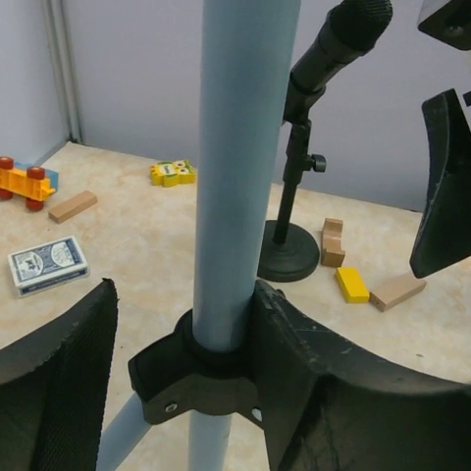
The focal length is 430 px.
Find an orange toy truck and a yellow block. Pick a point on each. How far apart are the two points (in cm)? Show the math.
Orange toy truck: pixel (21, 182), depth: about 64.6 cm
Yellow block: pixel (356, 293), depth: about 51.4 cm
Offset across the image: about 48.3 cm
Depth offset = 64.6 - 51.4 = 13.2 cm
Straight-line distance = sqrt(offset across the image^2 + depth offset^2) = sqrt(48.3^2 + 13.2^2) = 50.1 cm
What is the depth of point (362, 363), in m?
0.08
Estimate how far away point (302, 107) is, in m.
0.45
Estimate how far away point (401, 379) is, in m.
0.06
